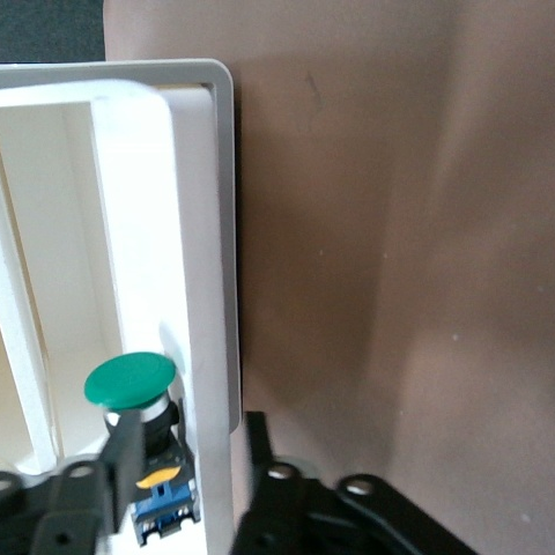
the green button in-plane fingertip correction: 0.027 m to the left and 0.018 m up
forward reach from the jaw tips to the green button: 0.028 m
